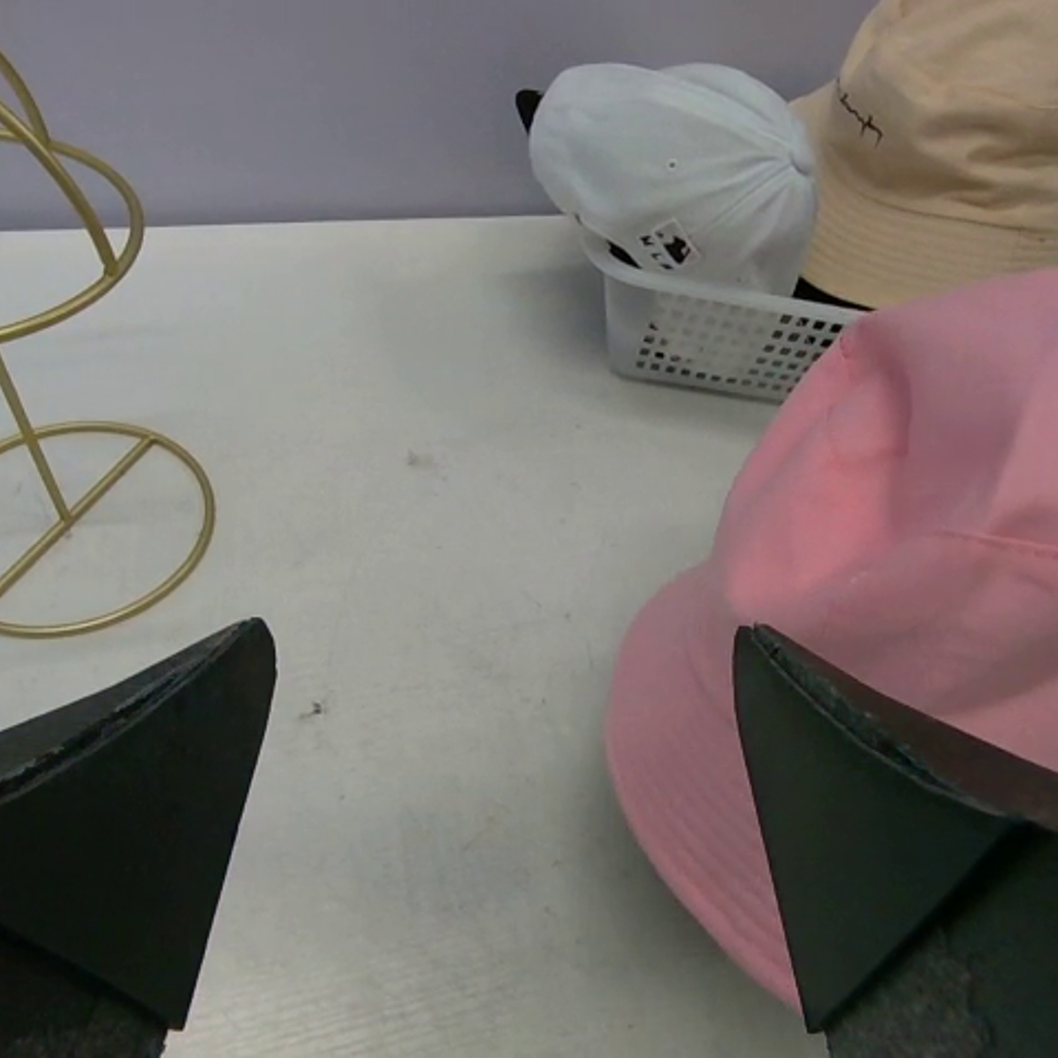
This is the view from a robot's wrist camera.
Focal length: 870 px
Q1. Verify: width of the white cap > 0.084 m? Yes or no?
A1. yes

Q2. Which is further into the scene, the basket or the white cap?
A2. the basket

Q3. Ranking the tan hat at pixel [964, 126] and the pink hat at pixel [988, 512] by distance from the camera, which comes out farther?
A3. the tan hat

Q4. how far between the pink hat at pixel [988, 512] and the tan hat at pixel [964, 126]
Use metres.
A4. 0.378 m

